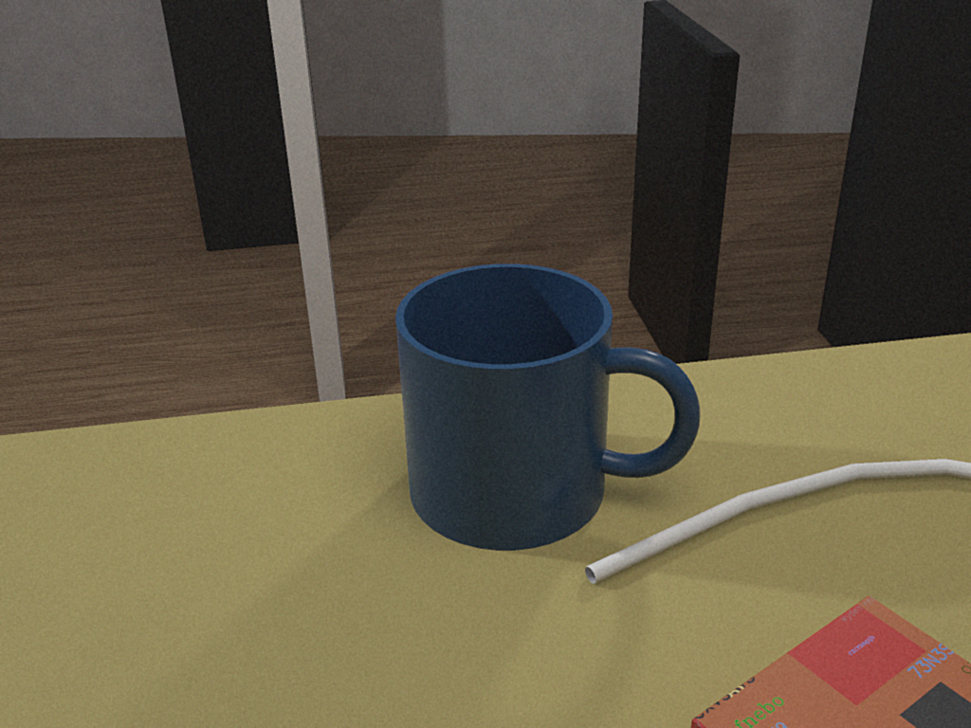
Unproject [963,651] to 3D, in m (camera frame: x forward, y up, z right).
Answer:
(0.361, -0.101, 0.167)

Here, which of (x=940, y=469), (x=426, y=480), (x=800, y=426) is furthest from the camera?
(x=800, y=426)

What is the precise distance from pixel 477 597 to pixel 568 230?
2.102 metres

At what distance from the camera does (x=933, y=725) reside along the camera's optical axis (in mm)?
301

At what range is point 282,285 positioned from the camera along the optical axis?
88.09 inches

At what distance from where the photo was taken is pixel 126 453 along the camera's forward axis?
18.63 inches

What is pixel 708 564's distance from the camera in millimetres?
402

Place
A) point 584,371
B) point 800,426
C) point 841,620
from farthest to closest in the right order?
point 800,426
point 584,371
point 841,620

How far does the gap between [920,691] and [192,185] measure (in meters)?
2.663

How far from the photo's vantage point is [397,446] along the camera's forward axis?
18.60 inches

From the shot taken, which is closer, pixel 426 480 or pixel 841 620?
pixel 841 620

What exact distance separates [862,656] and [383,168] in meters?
2.603

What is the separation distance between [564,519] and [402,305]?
10.7 centimetres

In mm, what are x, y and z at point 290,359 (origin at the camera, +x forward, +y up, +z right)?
(1974, 8, -372)

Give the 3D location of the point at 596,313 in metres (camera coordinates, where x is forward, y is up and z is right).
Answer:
(0.414, 0.020, 0.045)

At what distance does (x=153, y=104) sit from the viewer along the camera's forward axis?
302.8 centimetres

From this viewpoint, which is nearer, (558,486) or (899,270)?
(558,486)

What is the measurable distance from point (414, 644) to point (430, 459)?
7.1 cm

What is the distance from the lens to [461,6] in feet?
9.306

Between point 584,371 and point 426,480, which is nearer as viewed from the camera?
point 584,371

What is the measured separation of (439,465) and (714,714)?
143 mm

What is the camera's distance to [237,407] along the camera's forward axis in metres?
1.840

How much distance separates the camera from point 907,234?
182.9cm
